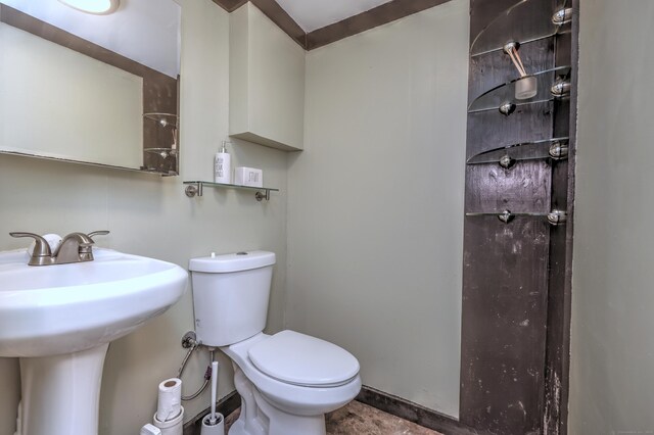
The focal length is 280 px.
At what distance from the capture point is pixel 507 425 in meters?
1.18

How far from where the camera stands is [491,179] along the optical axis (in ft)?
3.93

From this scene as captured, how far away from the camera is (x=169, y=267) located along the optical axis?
801 millimetres

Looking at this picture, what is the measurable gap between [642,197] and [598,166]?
23cm

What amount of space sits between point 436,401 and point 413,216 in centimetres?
87

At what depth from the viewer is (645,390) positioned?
0.45 meters

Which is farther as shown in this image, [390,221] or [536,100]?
[390,221]

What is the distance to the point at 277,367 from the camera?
102 centimetres

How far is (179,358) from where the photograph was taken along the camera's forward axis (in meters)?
1.18

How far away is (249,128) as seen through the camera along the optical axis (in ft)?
4.30

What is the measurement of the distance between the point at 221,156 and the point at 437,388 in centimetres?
146

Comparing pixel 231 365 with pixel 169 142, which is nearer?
pixel 169 142

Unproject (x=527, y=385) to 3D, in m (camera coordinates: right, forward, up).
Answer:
(0.81, 1.14, -0.67)

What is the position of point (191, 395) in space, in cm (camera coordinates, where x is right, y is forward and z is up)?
(-58, 122, -77)

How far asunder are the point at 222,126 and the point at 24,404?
1128mm

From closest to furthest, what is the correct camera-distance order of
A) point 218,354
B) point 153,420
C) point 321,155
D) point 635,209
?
point 635,209 < point 153,420 < point 218,354 < point 321,155

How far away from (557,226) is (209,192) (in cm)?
142

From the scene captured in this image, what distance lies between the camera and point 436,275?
51.7 inches

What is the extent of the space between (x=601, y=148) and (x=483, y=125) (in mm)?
621

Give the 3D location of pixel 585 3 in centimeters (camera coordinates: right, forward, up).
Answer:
(70, 77, 58)

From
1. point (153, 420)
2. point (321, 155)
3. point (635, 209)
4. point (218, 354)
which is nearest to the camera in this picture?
point (635, 209)

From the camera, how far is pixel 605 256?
1.99ft

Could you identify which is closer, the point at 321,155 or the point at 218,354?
the point at 218,354
